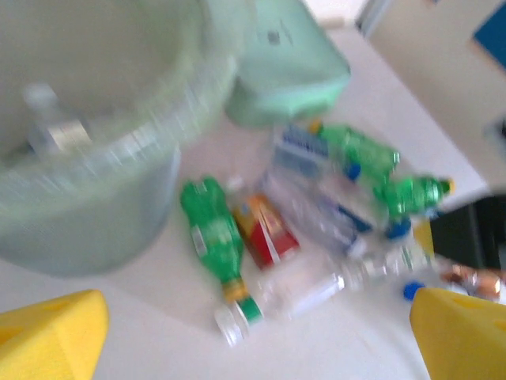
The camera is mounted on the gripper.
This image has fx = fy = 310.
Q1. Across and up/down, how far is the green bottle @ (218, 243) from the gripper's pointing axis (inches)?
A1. You'd move 1.8 in left and 5.9 in down.

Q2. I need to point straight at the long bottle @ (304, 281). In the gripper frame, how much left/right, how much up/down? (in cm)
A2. It's 6.2 cm right and 20.3 cm down in the gripper's frame.

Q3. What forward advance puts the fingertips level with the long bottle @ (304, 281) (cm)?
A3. Looks like 23.5 cm.

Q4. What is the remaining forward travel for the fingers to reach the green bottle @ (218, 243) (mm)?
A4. 243 mm or so.

